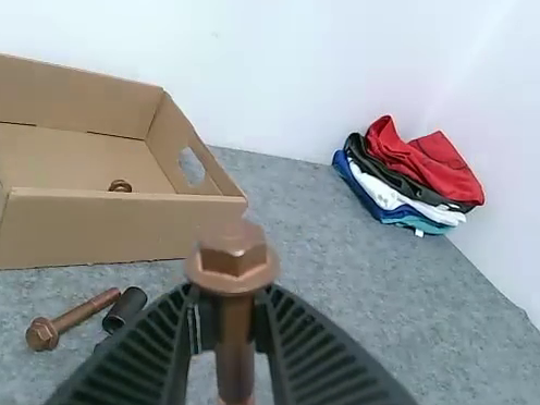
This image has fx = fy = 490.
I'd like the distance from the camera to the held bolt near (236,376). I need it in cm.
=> 12.6 centimetres
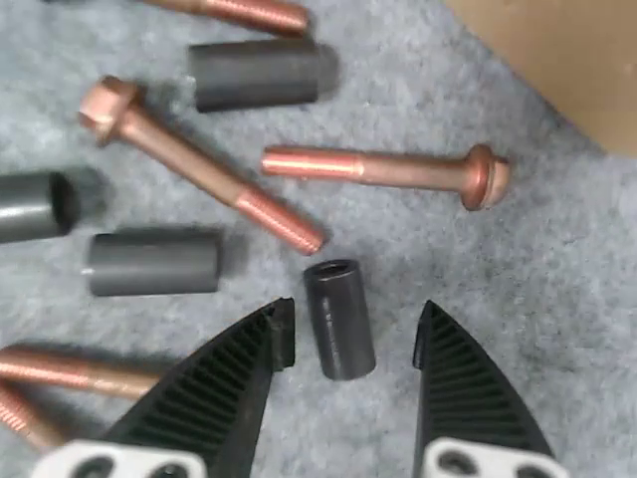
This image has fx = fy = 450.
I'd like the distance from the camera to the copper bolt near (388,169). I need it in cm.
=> 13.7 centimetres
